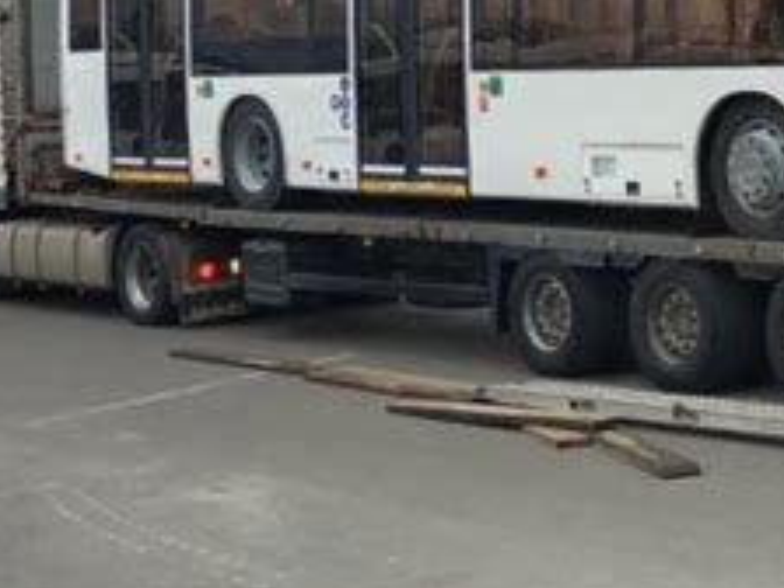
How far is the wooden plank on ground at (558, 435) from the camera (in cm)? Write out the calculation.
Edges: (523, 430), (592, 440)
Physical size ≈ 37.3 cm
Size in pixels = √((592 − 523)² + (440 − 430)²) = 70 px
Focal length ≈ 1940 px
Depth = focal length × physical size / size in pixels = 1940 × 37.3 / 70 = 1033.7 cm
